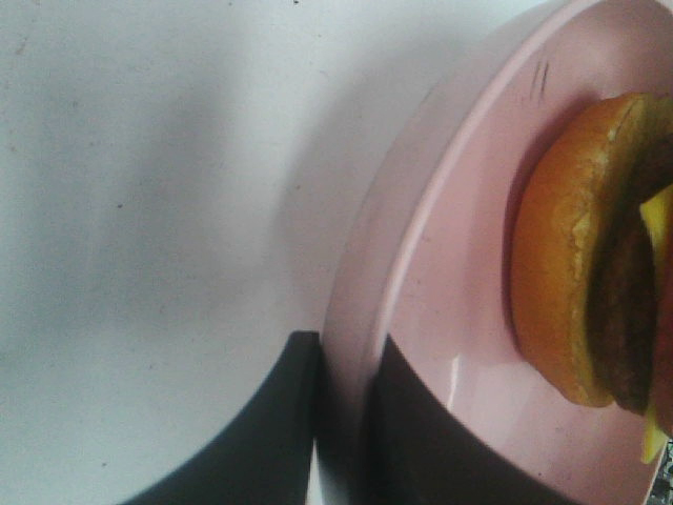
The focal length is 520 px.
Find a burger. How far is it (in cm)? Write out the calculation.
Position in the image: (573, 254)
Edge pixels: (584, 405), (597, 102)
Size in the image = √((597 - 584)² + (405 - 102)²) = 303 px
Actual size ≈ 8.6 cm
Distance from the camera = focal length × actual size / size in the image = 520 × 8.6 / 303 = 14.8 cm
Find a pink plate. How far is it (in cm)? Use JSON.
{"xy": [442, 274], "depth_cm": 14.3}
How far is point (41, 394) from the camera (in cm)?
13.6
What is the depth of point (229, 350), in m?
0.17
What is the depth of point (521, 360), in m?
0.17
